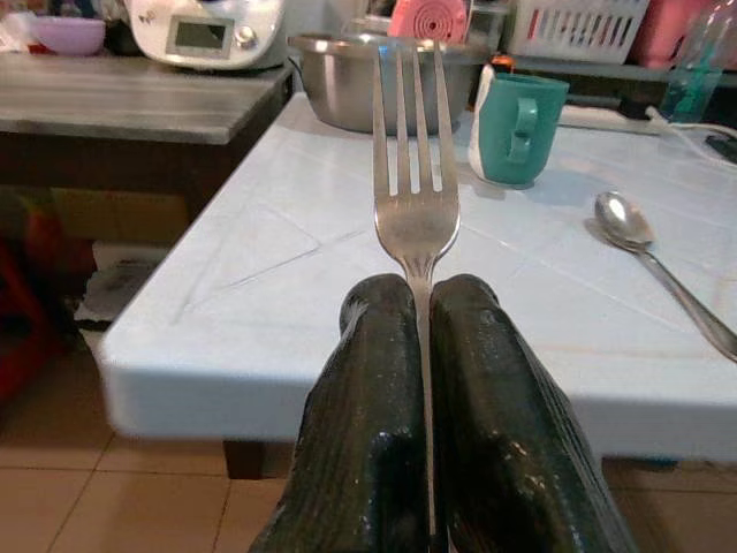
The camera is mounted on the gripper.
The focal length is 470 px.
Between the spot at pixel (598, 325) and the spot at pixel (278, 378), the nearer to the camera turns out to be the spot at pixel (278, 378).
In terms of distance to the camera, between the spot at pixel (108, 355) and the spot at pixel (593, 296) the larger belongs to the spot at pixel (593, 296).
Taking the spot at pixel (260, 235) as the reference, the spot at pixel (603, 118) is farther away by 16.2 inches.
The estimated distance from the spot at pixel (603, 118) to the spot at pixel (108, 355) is 30.3 inches.
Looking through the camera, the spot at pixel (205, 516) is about 34.9 inches away.
